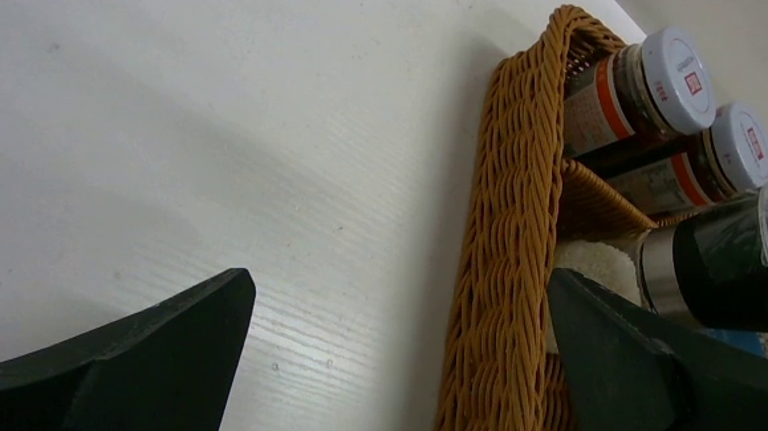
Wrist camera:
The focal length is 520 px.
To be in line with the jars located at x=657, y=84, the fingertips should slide 13.3 cm right.
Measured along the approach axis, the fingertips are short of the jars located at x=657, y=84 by 14.8 cm.
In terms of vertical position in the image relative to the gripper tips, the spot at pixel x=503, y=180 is further up.
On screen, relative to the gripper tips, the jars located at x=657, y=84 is higher.
